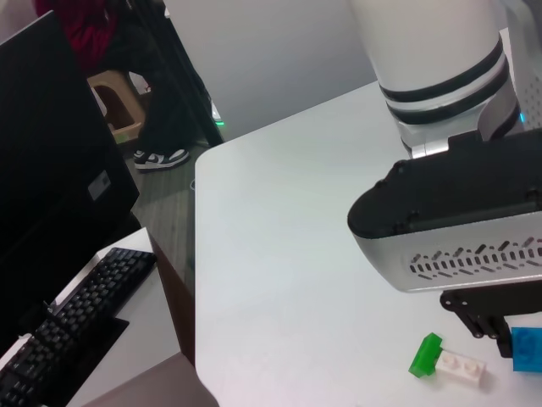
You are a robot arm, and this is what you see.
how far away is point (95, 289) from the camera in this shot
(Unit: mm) It's roughly 892mm from the lens.
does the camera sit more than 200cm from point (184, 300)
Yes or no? no
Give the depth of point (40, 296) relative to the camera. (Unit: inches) About 30.6in from the camera.
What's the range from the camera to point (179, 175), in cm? Around 221.2cm.
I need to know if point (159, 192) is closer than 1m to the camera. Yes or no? no
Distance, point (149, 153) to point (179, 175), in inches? That's roughly 10.4in.
